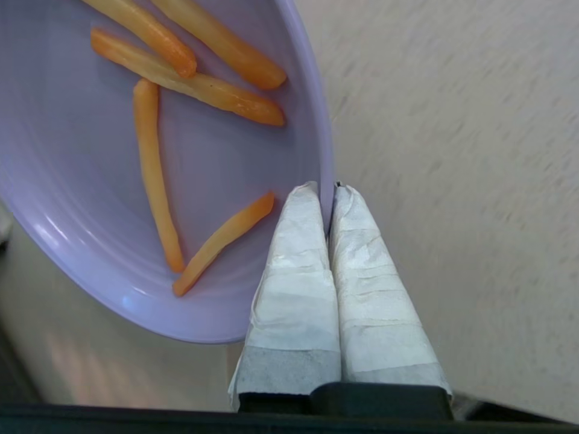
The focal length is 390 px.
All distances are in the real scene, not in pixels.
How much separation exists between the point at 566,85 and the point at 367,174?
0.326ft

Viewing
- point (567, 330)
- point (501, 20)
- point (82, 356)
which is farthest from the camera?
point (82, 356)

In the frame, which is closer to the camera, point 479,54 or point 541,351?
point 479,54

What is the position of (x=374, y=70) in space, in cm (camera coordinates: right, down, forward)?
(4.2, -7.2, 19.1)

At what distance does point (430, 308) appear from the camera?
255 mm

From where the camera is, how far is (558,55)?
0.170 m

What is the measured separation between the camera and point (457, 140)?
0.199 meters

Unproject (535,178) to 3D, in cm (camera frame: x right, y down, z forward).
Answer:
(12.5, -2.0, 19.7)

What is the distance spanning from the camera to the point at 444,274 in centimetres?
24.0

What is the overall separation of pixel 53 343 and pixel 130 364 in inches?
3.59

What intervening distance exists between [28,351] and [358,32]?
18.44 inches

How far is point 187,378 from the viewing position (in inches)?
14.67

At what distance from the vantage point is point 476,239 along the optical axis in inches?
8.75

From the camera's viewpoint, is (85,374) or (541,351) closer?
(541,351)

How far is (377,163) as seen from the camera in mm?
215

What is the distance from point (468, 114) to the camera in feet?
0.629

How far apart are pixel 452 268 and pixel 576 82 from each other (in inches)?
4.53

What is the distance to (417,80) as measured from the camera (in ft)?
0.622

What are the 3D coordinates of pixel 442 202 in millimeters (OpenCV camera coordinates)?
(85, -8, 217)

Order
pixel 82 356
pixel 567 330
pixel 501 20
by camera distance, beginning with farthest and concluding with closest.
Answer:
1. pixel 82 356
2. pixel 567 330
3. pixel 501 20

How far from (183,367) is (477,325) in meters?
0.258

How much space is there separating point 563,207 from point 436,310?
0.097 meters

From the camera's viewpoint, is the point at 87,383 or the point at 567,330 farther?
the point at 87,383
